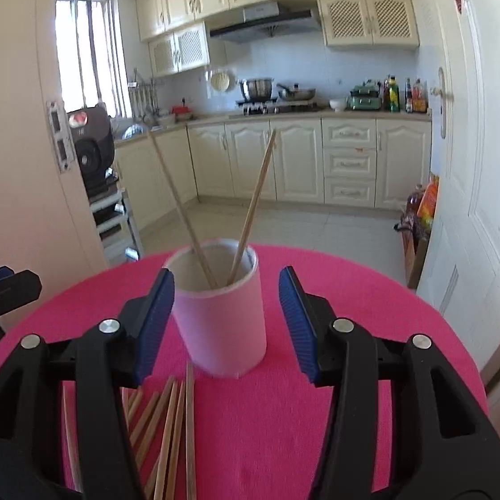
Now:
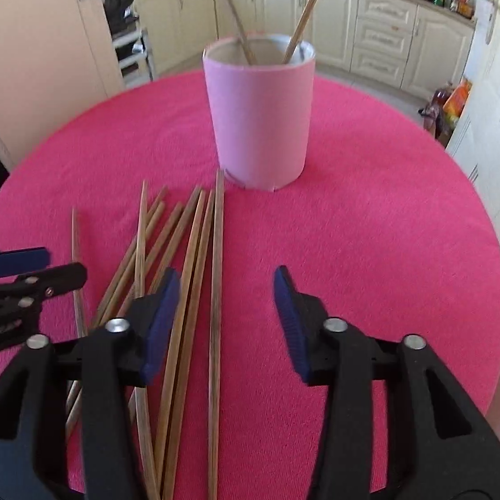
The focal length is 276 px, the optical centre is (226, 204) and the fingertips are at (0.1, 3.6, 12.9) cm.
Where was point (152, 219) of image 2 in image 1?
[132, 406]
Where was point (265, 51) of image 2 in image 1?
[216, 262]
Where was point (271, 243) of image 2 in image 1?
[237, 424]
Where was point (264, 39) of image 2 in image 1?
[217, 245]
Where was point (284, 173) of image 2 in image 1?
[248, 359]
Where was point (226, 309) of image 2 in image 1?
[199, 479]
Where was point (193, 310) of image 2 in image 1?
[172, 476]
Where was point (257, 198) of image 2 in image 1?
[223, 385]
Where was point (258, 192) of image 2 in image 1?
[224, 380]
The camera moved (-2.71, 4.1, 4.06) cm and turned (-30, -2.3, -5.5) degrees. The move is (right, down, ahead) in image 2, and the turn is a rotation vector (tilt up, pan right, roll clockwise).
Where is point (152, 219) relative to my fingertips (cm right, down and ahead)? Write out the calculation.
Match in image 1: (132, 406)
Lens distortion: too large to triangulate
Depth by eye ≈ 21.0 cm
Right of the camera ≈ -5.8 cm
Down from the camera ≈ 1.1 cm
Offset = (right, down, depth) - fingertips = (-5.8, 1.1, 21.0) - (0.1, 3.6, 12.9) = (-5.9, -2.5, 8.1) cm
Would closing now pinch that exact spot? no
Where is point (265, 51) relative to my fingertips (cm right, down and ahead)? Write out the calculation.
Match in image 1: (216, 262)
Lens distortion: too large to triangulate
Depth by eye ≈ 19.4 cm
Right of the camera ≈ 3.1 cm
Down from the camera ≈ -12.2 cm
Offset = (right, down, depth) - fingertips = (3.1, -12.2, 19.4) - (0.1, 3.6, 12.9) = (3.0, -15.8, 6.5) cm
Would closing now pinch that exact spot? no
